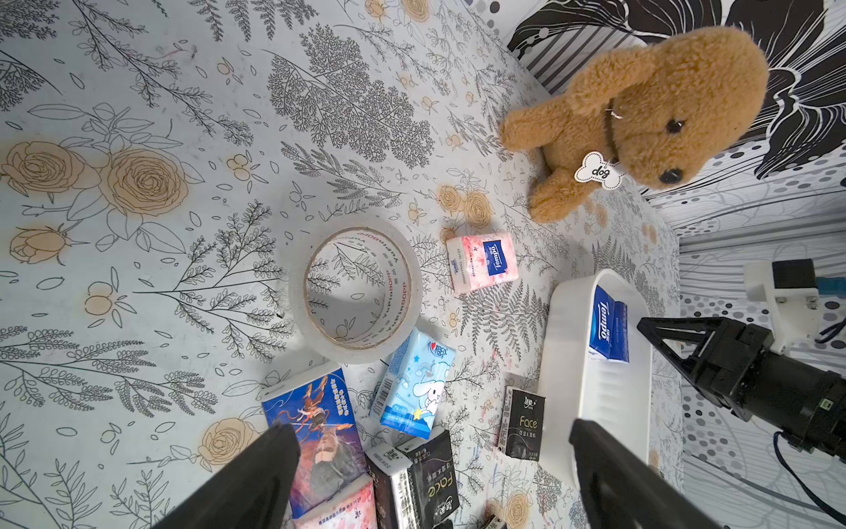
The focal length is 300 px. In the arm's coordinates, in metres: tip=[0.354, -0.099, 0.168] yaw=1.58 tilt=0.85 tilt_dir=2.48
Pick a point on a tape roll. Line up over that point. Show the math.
Tape roll: at (359, 250)
Going straight down, the gripper lands at: (314, 374)
Error right in the picture ≈ 0.039 m
Error up in the picture ≈ 0.090 m
Picture right, in the arm's axes = (cos(yaw), sin(yaw)) = (cos(1.58), sin(1.58)) = (-0.009, 1.000)
Picture up, in the arm's axes = (-sin(yaw), cos(yaw)) = (-1.000, -0.009)
Move = error right × picture right + error up × picture up = 0.039 × (-0.009, 1.000) + 0.090 × (-1.000, -0.009) = (-0.090, 0.038) m
New position = tip + move = (0.354, -0.099) + (-0.090, 0.038) = (0.264, -0.061) m
Distance to move = √((-0.090)² + 0.038²) = 0.098 m
Lined up before moving (within 0.02 m)? 0.098 ≥ 0.02, so no
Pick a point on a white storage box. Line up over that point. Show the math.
White storage box: at (595, 390)
Going straight down, the gripper lands at: (314, 374)
Error right in the picture ≈ 0.400 m
Error up in the picture ≈ -0.063 m
Picture right, in the arm's axes = (cos(yaw), sin(yaw)) = (cos(1.58), sin(1.58)) = (-0.009, 1.000)
Picture up, in the arm's axes = (-sin(yaw), cos(yaw)) = (-1.000, -0.009)
Move = error right × picture right + error up × picture up = 0.400 × (-0.009, 1.000) + (-0.063) × (-1.000, -0.009) = (0.059, 0.401) m
New position = tip + move = (0.354, -0.099) + (0.059, 0.401) = (0.413, 0.302) m
Distance to move = √(0.059² + 0.401²) = 0.405 m
Lined up before moving (within 0.02 m)? 0.405 ≥ 0.02, so no
